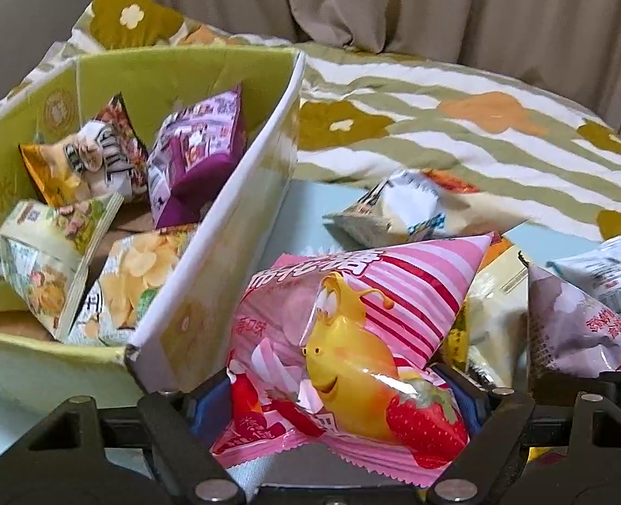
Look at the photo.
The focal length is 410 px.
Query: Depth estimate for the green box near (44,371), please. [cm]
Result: The green box near (44,371) sits about 13.5 cm away.
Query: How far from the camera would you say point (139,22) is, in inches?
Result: I'd estimate 38.3 in.
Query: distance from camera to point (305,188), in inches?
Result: Around 15.2 in.
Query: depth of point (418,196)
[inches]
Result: 10.4 in or so.
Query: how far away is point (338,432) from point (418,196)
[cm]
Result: ~18.9 cm
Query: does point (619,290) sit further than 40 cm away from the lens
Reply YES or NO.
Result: NO
